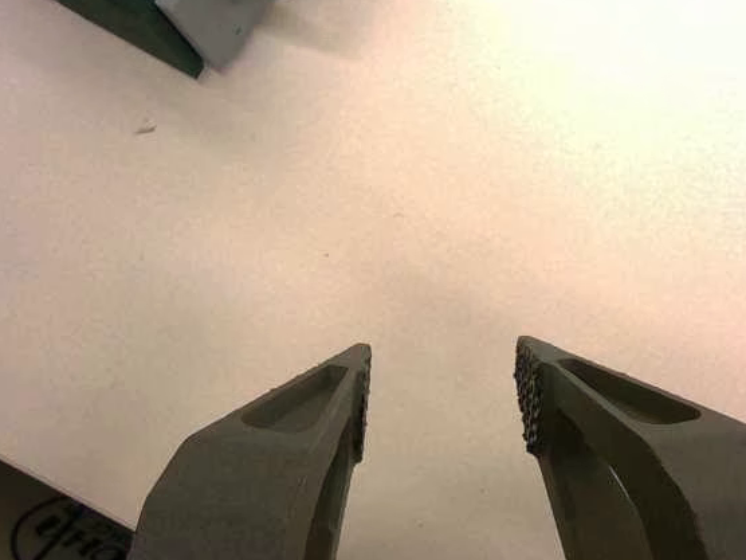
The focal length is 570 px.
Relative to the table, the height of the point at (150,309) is zero centimetres.
